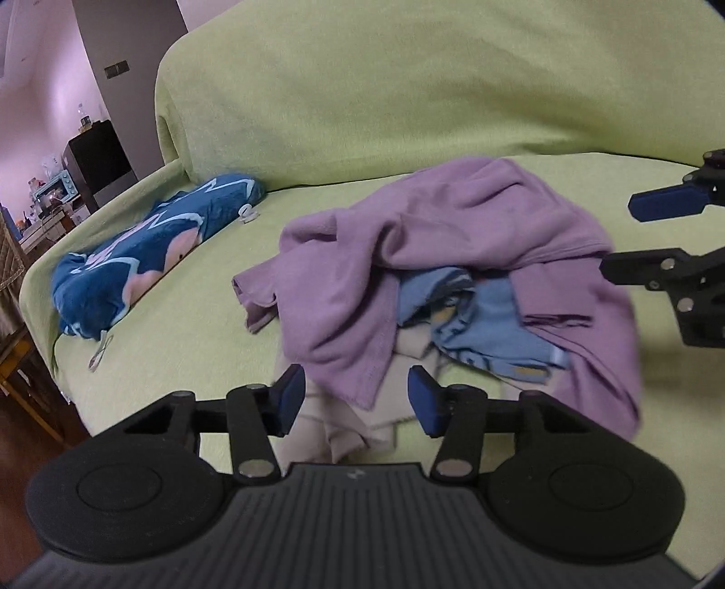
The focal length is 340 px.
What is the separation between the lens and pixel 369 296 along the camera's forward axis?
0.190 m

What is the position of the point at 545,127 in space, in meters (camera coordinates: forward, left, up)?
(0.406, -0.280, 0.240)

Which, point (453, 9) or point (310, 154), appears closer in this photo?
point (453, 9)

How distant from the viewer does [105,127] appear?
1423 mm

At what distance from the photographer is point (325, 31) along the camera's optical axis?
17.13 inches

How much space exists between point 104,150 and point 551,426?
227.3 centimetres

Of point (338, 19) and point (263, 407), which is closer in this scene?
point (263, 407)

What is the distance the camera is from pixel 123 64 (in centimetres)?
135.6

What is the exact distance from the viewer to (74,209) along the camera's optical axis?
1.695m

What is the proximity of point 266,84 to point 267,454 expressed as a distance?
655 mm

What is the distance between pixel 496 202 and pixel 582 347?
0.402 ft

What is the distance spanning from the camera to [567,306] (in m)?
0.159

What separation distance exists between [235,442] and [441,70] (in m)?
0.513

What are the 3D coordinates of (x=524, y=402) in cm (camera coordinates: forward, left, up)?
(8.6, -4.9, -3.4)

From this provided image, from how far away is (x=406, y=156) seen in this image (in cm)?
51.6

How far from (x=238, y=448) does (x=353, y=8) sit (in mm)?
576

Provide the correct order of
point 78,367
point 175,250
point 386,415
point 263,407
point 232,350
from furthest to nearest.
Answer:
point 175,250
point 78,367
point 232,350
point 386,415
point 263,407

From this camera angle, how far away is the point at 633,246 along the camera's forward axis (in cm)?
24.0

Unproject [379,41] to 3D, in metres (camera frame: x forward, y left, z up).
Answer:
(0.415, -0.031, 0.377)

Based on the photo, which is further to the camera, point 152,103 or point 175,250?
point 152,103

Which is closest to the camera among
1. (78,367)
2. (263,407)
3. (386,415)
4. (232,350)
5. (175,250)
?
(263,407)

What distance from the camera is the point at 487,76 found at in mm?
386

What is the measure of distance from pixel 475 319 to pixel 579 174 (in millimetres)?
338
